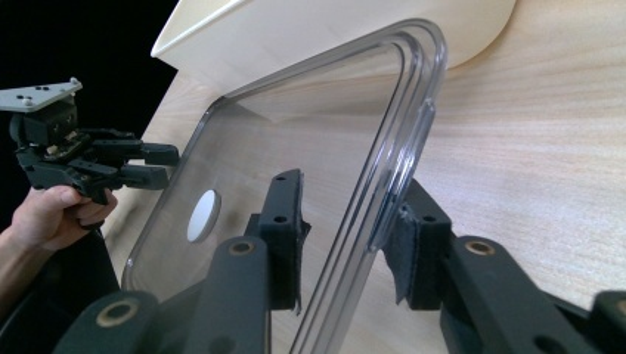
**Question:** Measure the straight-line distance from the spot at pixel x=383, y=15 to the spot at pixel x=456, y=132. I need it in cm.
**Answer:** approx. 5.5 cm

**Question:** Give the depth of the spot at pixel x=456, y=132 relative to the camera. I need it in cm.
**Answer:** approx. 13.2 cm

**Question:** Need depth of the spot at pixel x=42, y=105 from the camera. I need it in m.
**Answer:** approx. 0.289 m

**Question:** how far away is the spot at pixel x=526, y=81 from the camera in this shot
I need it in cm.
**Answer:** approx. 12.1 cm

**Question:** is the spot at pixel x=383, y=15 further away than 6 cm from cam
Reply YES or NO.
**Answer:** YES

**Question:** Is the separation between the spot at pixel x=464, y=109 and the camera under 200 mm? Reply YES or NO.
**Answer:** YES

